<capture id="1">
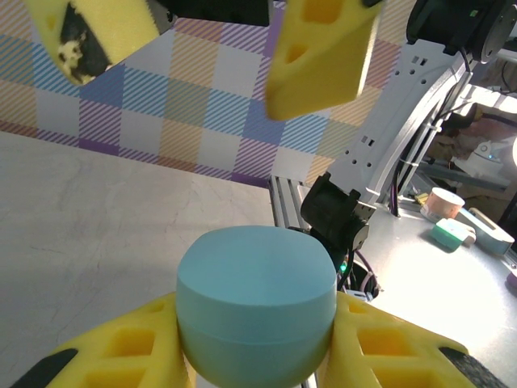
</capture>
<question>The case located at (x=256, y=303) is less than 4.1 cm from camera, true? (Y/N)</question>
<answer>N</answer>
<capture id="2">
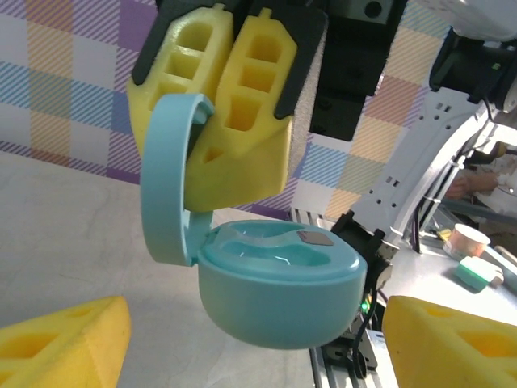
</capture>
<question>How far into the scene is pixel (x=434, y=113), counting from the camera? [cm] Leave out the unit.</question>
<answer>37.5</answer>
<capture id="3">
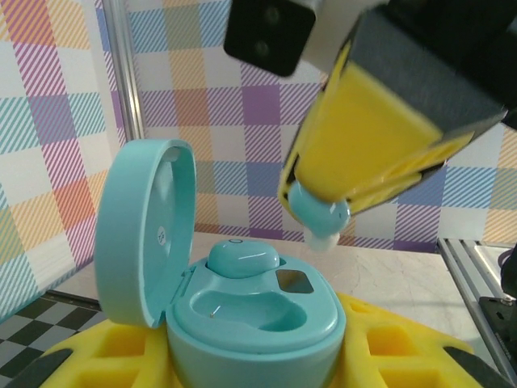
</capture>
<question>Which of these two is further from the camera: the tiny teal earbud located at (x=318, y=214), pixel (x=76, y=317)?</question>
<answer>pixel (x=76, y=317)</answer>
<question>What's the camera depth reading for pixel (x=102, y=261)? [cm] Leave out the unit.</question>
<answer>5.2</answer>
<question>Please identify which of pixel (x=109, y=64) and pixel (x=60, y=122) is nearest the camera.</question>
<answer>pixel (x=60, y=122)</answer>
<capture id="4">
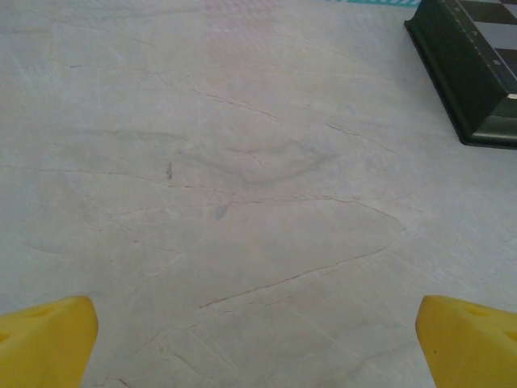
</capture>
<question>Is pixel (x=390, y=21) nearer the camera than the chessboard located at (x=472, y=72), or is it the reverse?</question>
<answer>chessboard located at (x=472, y=72)</answer>
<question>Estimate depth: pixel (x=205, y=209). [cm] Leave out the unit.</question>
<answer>17.6</answer>
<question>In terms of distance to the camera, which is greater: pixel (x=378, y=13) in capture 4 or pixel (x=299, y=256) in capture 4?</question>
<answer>pixel (x=378, y=13) in capture 4</answer>
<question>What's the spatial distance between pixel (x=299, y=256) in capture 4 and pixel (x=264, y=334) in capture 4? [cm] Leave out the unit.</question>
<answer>4.3</answer>
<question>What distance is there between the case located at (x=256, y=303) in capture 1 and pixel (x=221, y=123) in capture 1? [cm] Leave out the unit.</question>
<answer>66.5</answer>
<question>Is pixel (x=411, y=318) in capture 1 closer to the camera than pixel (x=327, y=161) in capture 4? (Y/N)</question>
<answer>N</answer>
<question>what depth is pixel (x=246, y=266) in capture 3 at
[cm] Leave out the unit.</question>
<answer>8.5</answer>
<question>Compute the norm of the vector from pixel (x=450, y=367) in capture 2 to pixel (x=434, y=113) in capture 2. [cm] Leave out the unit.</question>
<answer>38.2</answer>
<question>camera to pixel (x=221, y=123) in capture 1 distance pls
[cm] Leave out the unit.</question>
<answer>69.8</answer>
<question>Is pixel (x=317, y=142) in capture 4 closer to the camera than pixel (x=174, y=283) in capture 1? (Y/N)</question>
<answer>Y</answer>
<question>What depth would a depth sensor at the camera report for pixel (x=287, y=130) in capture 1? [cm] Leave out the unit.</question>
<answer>71.1</answer>
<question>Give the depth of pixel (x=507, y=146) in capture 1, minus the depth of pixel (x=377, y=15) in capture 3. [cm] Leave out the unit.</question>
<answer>97.5</answer>
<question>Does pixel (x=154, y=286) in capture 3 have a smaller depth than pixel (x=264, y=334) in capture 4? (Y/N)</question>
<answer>Y</answer>
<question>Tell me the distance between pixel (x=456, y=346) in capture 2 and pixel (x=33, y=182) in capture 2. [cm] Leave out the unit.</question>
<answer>67.4</answer>
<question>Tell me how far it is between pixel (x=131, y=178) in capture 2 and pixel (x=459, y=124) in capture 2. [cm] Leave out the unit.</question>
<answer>65.4</answer>
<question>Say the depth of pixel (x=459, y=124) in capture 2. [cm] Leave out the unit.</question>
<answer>35.5</answer>
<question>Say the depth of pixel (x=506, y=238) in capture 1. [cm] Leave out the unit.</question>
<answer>70.6</answer>
